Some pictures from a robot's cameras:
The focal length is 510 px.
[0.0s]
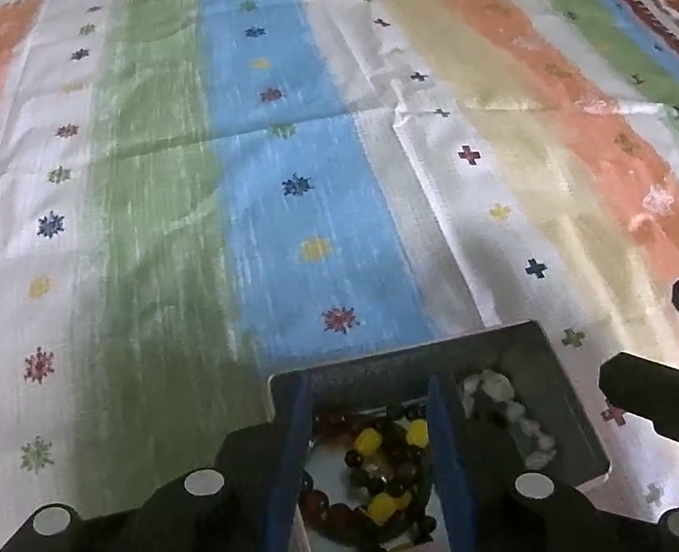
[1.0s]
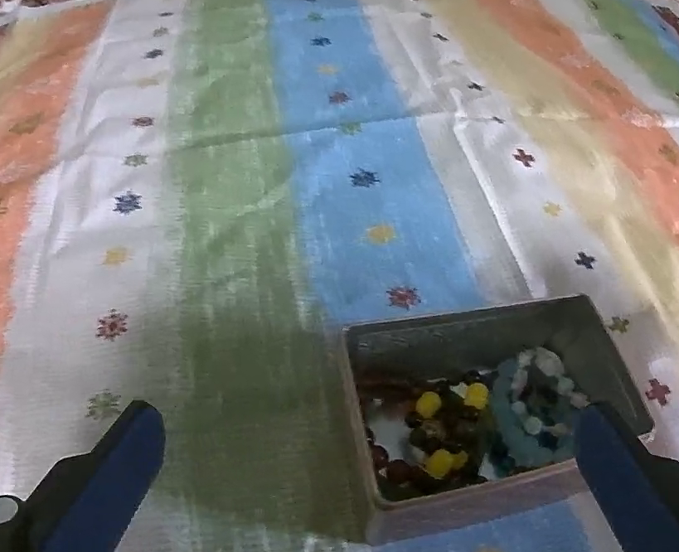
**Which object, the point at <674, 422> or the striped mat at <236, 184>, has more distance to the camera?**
The striped mat at <236, 184>

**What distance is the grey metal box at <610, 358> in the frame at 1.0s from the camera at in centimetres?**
23.9 cm

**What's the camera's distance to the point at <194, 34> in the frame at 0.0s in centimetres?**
48.5 cm

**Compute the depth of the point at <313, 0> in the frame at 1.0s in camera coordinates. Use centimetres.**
60.6 cm

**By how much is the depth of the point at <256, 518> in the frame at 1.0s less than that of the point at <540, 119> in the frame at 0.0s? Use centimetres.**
21.1 cm

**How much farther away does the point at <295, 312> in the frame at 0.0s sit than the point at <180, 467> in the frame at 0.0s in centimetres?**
6.8 cm

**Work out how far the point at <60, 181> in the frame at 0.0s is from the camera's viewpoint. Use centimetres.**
35.8 cm

